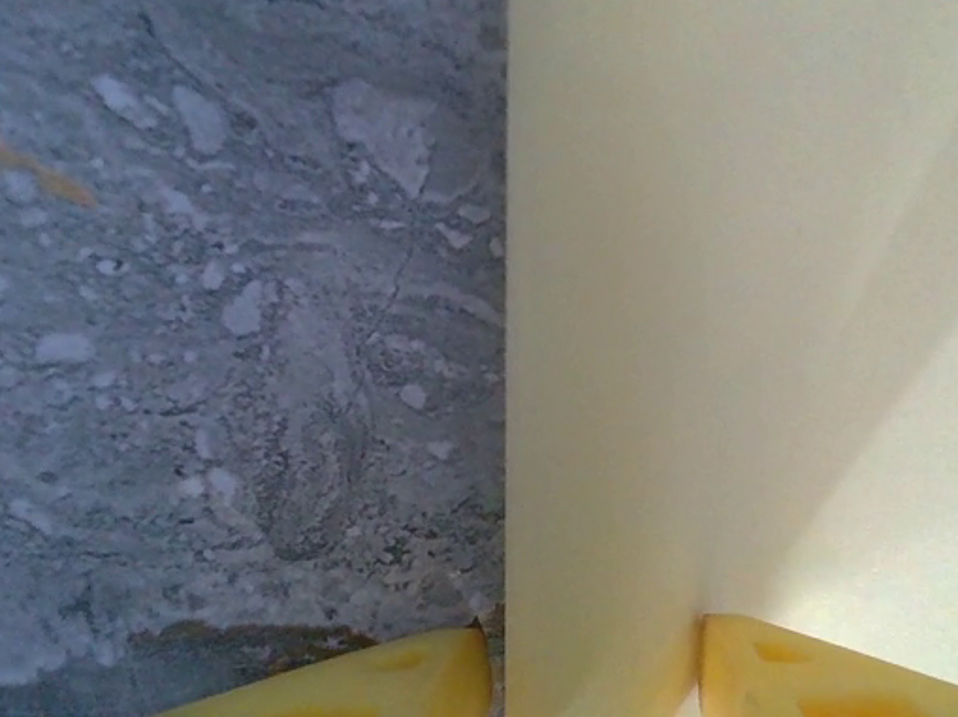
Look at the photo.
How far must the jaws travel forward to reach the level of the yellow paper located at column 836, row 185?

About 1.3 cm.

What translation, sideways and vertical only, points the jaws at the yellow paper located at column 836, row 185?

Right: 2.7 cm, then up: 5.6 cm.

